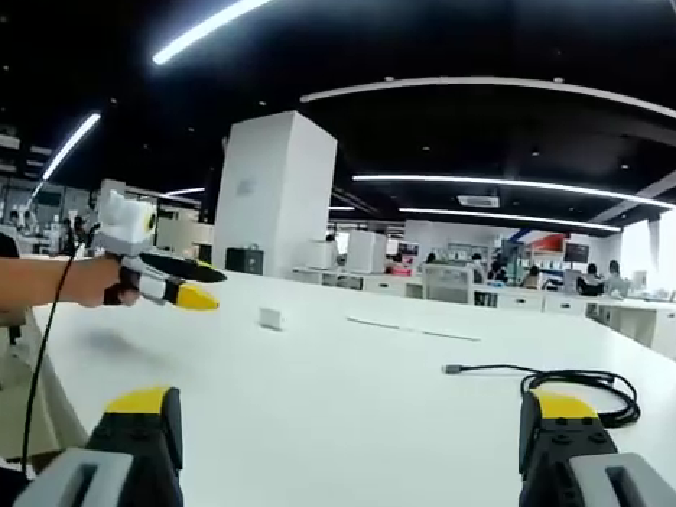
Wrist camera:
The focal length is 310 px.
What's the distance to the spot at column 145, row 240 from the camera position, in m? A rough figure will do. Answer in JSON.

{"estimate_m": 0.34}

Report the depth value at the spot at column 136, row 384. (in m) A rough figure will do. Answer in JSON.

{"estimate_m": 0.22}

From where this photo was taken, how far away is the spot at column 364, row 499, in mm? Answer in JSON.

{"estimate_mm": 134}

